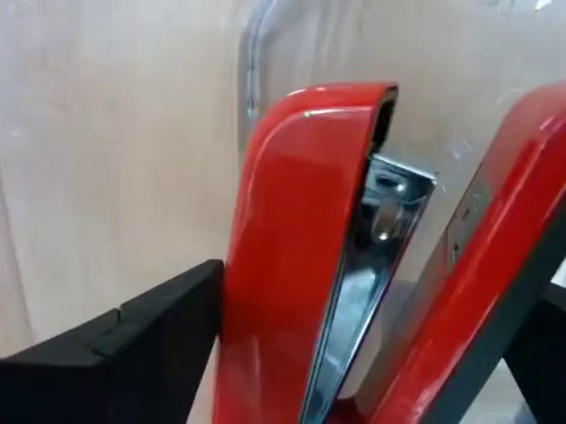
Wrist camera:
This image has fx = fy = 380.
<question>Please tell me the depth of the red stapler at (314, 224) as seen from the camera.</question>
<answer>7.9 cm.</answer>
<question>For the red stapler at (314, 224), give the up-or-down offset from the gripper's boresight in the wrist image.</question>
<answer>2.7 cm up.</answer>
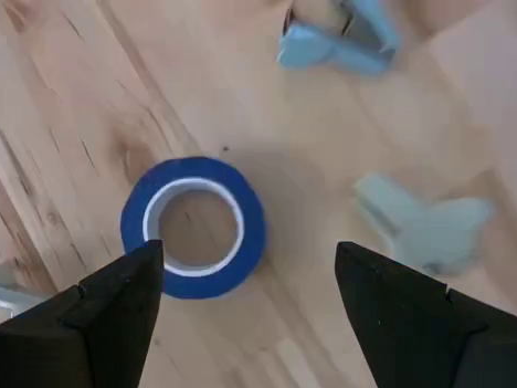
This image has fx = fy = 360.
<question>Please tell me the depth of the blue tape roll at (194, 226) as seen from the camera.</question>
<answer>17.5 cm.</answer>
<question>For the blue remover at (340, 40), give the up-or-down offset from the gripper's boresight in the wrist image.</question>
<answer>6.9 cm up.</answer>
